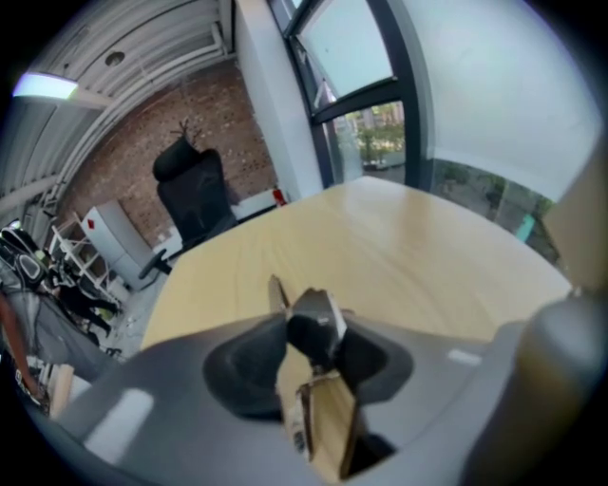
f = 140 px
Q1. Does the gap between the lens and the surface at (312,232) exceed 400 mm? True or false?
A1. False

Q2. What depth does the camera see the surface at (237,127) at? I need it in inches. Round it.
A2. It's 64 in away.

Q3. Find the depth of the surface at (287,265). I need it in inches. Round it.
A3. About 8 in from the camera.

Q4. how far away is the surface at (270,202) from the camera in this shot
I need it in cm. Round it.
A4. Its depth is about 240 cm.

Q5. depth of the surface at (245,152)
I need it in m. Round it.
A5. Maybe 1.87 m.

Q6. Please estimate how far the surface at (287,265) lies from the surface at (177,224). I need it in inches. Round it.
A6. About 39 in apart.

